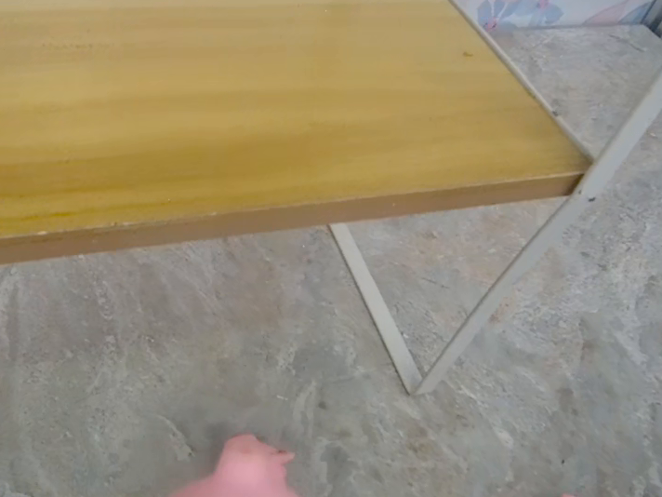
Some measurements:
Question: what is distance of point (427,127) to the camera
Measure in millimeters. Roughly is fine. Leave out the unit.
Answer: 242

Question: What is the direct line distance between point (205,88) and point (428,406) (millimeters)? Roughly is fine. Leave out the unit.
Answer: 216

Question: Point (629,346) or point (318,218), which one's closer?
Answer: point (318,218)

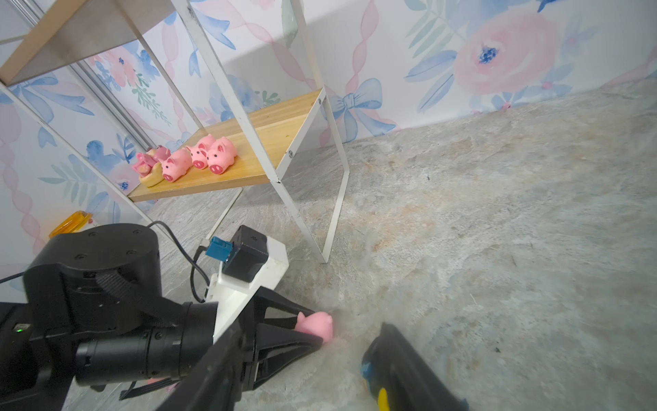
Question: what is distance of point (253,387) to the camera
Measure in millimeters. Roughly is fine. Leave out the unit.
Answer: 219

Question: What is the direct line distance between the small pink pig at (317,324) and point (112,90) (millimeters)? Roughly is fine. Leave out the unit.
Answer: 860

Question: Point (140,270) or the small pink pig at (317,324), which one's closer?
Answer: point (140,270)

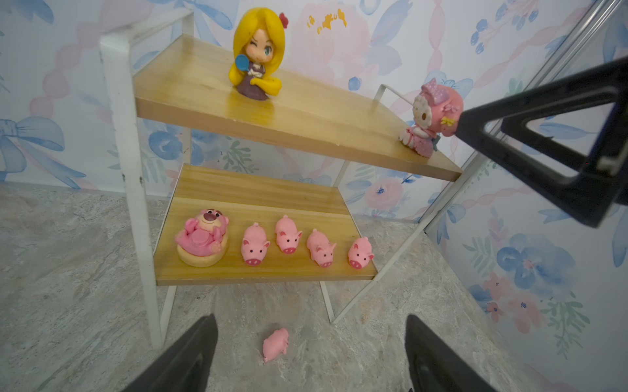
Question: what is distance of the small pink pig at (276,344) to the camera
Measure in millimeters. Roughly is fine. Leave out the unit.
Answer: 339

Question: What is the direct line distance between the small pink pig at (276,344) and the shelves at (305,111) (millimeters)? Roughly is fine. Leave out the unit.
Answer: 320

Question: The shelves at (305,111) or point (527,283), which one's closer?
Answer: shelves at (305,111)

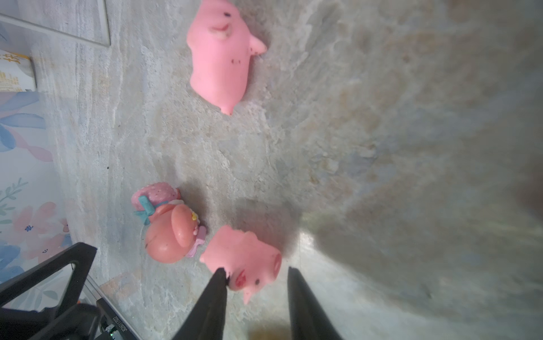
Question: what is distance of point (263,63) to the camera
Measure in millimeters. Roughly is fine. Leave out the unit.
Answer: 108

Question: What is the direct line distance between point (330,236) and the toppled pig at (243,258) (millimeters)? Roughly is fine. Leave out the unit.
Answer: 49

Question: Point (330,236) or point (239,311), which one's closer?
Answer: point (330,236)

